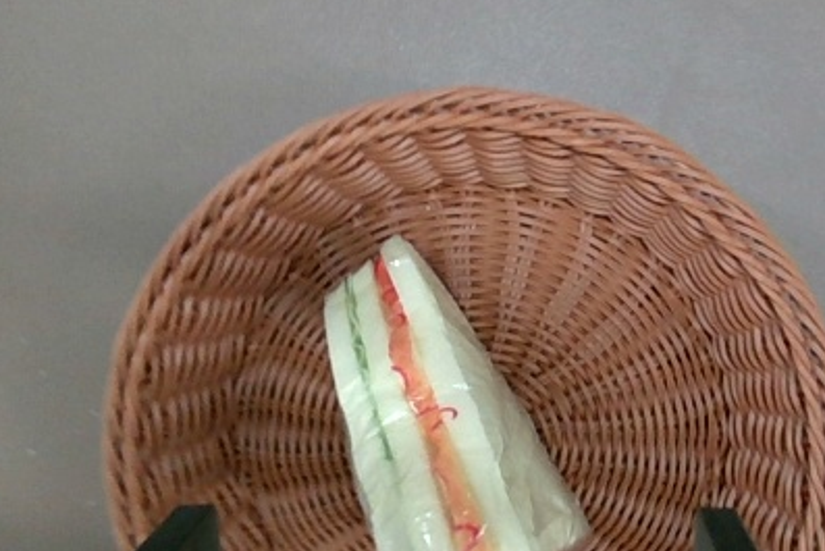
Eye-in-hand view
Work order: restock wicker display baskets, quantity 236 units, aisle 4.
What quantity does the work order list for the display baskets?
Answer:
236 units
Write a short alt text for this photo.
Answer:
A wrapped sandwich lies in a brown woven basket on a plain grey surface.
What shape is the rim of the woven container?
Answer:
Its rim is round.
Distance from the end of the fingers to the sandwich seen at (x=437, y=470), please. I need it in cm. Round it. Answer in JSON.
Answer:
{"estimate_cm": 10}
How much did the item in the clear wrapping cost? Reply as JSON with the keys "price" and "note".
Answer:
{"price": null, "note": "The photo doesn't show what it cost."}
